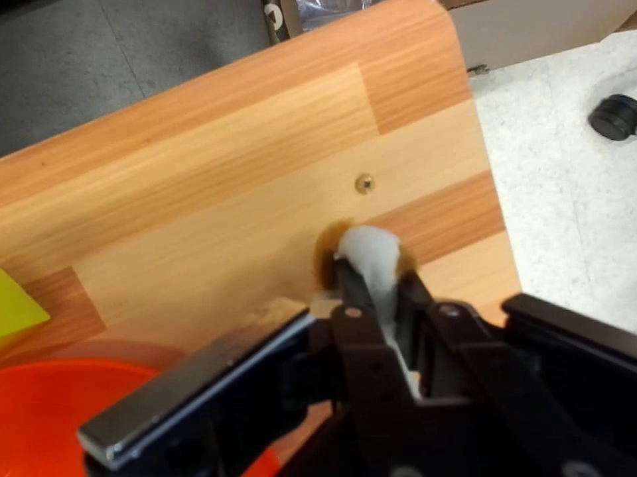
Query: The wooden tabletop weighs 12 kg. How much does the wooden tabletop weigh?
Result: 12 kg
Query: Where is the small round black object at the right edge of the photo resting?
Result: The small round black object is on the pale floor.
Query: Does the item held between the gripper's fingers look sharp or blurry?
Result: Blurry
Query: Need depth of the point at (24, 424) from the camera. I need it in centimeters. Answer in JSON.
Result: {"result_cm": 20.7}
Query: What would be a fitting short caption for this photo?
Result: Gripper holding a fuzzy item above a wooden surface
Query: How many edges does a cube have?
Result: Twelve
Query: camera to the plush toy at (371, 251) distance pls
I need it in centimeters. Answer in JSON.
Result: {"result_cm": 16.8}
Query: Please report the distance between the lens and the point at (174, 292). I need it in centimeters. Answer in JSON.
Result: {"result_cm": 20.4}
